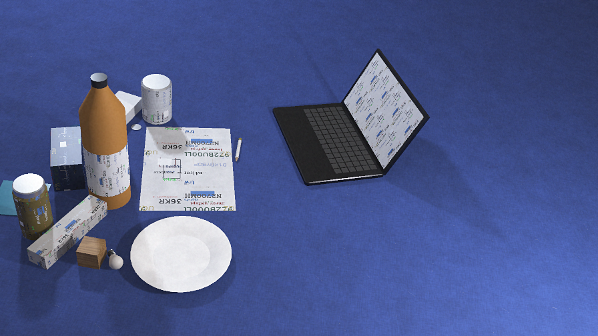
Query: need distance the block at (x=91, y=252) to the bottle at (x=105, y=144)
A: 1.0 feet
B: 1.4 feet
C: 0.7 feet
Result: C: 0.7 feet
Query: need distance the plate at (x=181, y=254) to the can at (x=156, y=99)
A: 1.4 feet
B: 0.8 feet
Result: A: 1.4 feet
Query: Can you tell how far the bottle at (x=105, y=144) is from the camera?
A: 4.0 feet
B: 2.3 feet
Result: A: 4.0 feet
Query: From the camera, how far is point (x=376, y=273)?
A: 8.0 feet
B: 4.2 feet
Result: B: 4.2 feet
Query: So how far away from us is the block at (x=91, y=252) in this picture?
A: 14.9 feet
B: 2.0 feet
C: 3.9 feet
D: 7.6 feet
Result: C: 3.9 feet
